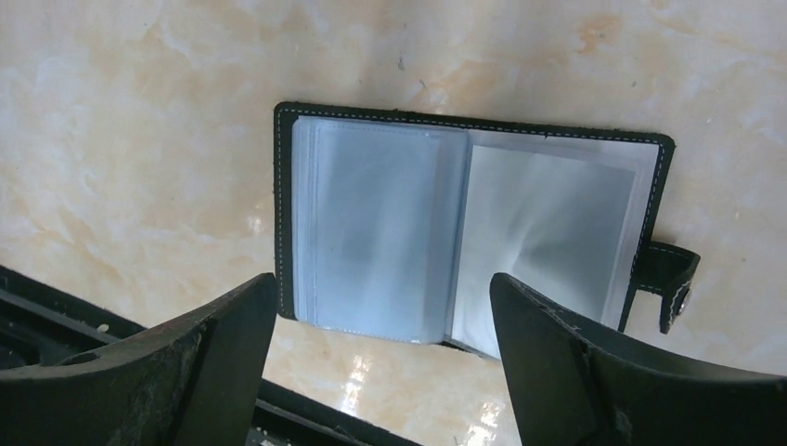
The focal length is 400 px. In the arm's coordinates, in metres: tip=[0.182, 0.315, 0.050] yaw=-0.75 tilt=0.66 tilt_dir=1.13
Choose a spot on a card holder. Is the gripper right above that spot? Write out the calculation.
Card holder: at (463, 232)
Spot straight below the gripper: (397, 259)
Offset right in the image ≈ 0.027 m
Offset up in the image ≈ 0.013 m
Image right, in the arm's axes = (cos(yaw), sin(yaw)) = (cos(-0.75), sin(-0.75)) = (0.732, -0.682)
Image up, in the arm's axes = (-sin(yaw), cos(yaw)) = (0.682, 0.732)
Move = offset right · image right + offset up · image up = 0.027 · (0.732, -0.682) + 0.013 · (0.682, 0.732) = (0.029, -0.009) m
New position = tip + move = (0.182, 0.315) + (0.029, -0.009) = (0.211, 0.306) m
Distance to move = √(0.029² + (-0.009)²) = 0.030 m
Lined up (within 0.02 m)? 0.030 ≥ 0.02, so no
